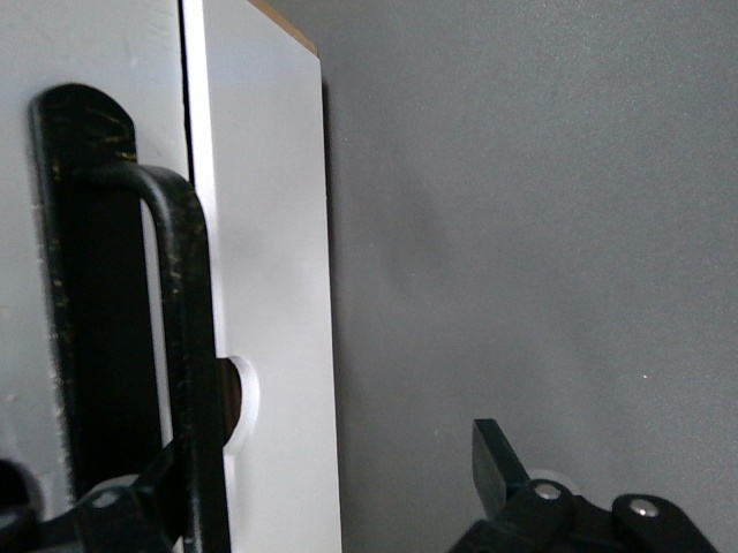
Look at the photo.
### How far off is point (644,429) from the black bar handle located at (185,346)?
23 centimetres

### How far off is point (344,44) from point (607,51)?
14 centimetres

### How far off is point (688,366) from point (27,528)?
27 centimetres

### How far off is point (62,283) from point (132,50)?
8 centimetres

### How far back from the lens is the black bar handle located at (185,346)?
11 centimetres

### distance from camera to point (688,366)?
22 centimetres

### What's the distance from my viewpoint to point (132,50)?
14 centimetres

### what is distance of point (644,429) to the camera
23 centimetres

